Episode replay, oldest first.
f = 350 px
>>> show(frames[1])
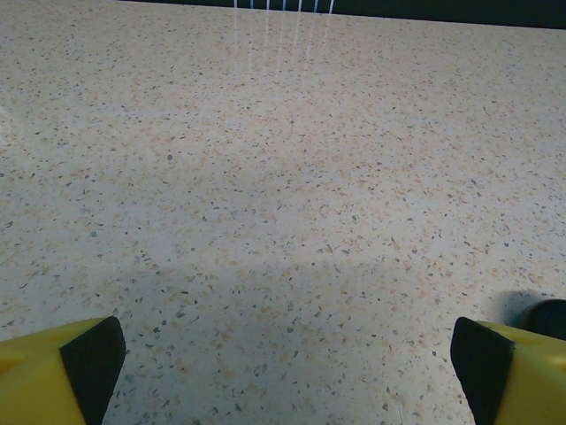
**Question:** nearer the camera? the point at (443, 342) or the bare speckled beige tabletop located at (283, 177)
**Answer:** The point at (443, 342)

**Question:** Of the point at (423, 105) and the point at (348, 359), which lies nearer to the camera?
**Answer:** The point at (348, 359)

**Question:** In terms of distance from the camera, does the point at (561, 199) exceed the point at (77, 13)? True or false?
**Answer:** False

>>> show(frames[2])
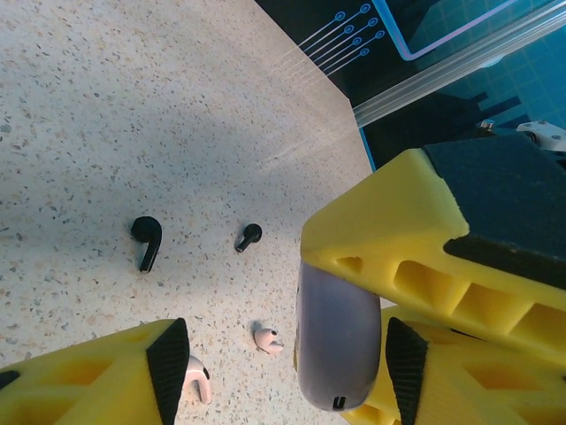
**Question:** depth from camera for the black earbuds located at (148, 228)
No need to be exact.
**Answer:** 199 mm

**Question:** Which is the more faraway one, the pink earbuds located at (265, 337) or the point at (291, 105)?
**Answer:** The point at (291, 105)

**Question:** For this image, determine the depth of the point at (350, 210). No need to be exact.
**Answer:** 84 mm

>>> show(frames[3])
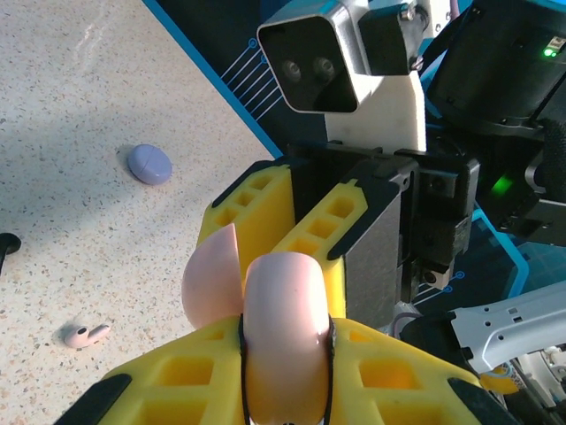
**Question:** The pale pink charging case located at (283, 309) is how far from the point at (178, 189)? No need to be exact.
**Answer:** 368 mm

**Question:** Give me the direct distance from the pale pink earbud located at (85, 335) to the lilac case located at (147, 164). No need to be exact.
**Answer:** 191 mm

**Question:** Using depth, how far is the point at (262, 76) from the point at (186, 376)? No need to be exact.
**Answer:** 677 mm

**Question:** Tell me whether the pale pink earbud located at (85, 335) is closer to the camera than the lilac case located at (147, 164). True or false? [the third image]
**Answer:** True

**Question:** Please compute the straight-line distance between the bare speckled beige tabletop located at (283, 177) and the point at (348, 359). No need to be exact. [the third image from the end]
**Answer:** 118 mm

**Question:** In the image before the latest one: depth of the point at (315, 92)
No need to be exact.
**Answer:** 600 mm

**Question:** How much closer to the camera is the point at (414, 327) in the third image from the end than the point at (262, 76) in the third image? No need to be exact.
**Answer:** 505 mm

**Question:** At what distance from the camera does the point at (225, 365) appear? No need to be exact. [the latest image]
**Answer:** 69 mm

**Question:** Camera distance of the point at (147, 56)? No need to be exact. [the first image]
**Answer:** 306 mm

